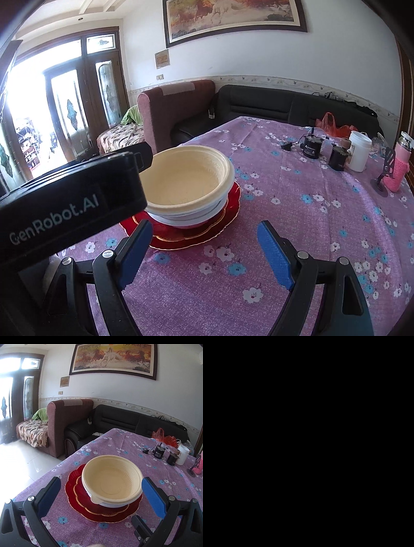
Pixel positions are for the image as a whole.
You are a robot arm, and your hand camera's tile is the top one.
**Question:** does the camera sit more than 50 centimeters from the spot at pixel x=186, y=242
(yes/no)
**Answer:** no

